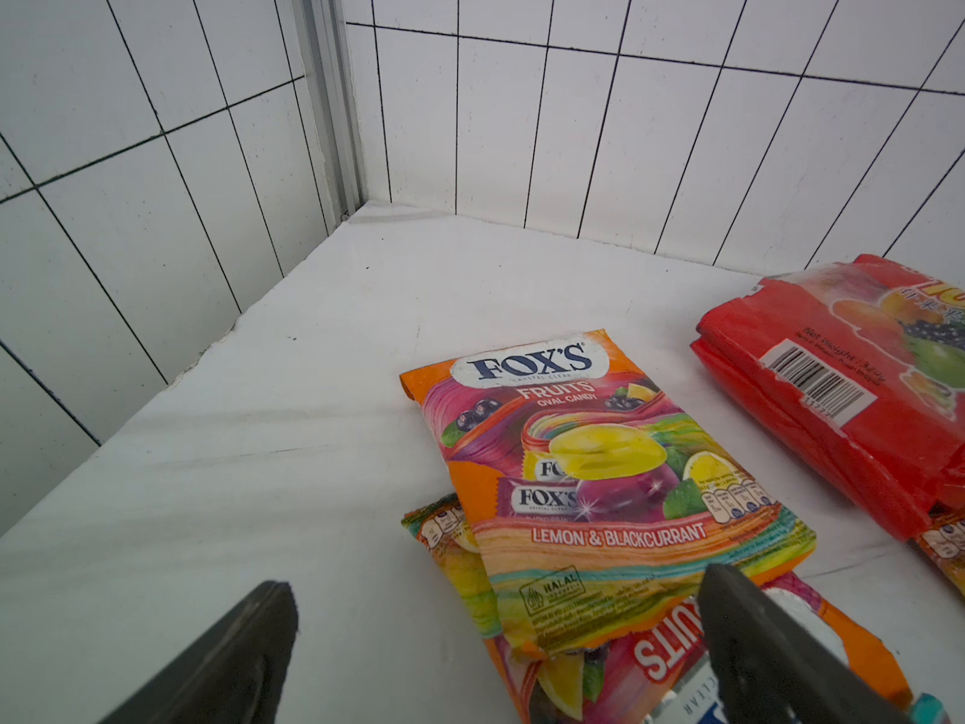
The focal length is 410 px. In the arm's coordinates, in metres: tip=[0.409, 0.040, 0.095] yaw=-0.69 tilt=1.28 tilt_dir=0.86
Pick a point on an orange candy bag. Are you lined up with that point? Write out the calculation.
Orange candy bag: pixel (594, 489)
Going straight down, the gripper lands at: (456, 676)
Error right in the image ≈ 0.055 m
Error up in the image ≈ 0.056 m
Image right, in the arm's axes = (cos(yaw), sin(yaw)) = (cos(-0.69), sin(-0.69)) = (0.771, -0.637)
Image up, in the arm's axes = (-sin(yaw), cos(yaw)) = (0.637, 0.771)
Move = error right × image right + error up × image up = 0.055 × (0.771, -0.637) + 0.056 × (0.637, 0.771) = (0.078, 0.008) m
Goal = tip + move = (0.409, 0.040) + (0.078, 0.008) = (0.487, 0.048) m
Distance to move = √(0.078² + 0.008²) = 0.078 m
Lined up (within 0.02 m)? 0.078 ≥ 0.02, so no
